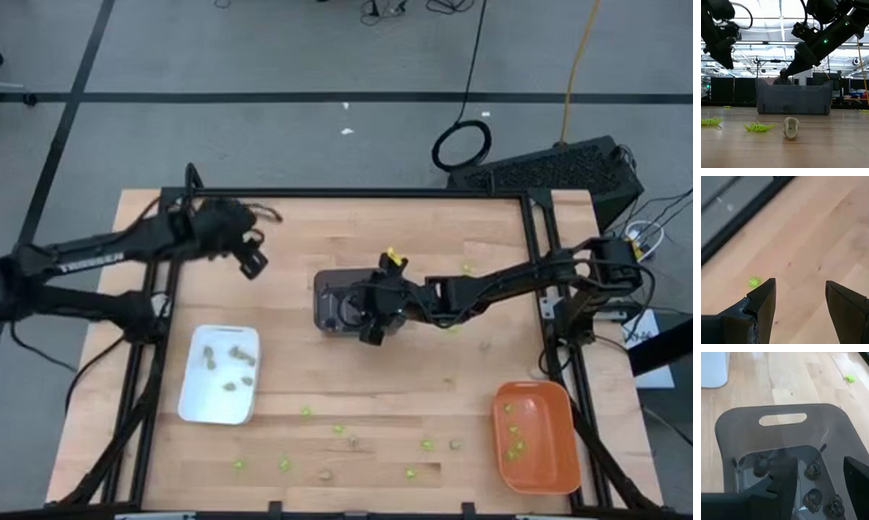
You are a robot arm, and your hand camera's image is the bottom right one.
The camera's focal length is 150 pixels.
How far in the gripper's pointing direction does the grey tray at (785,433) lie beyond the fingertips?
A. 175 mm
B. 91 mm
B. 91 mm
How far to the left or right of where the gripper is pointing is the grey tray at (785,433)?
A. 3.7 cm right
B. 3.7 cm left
B. 3.7 cm left
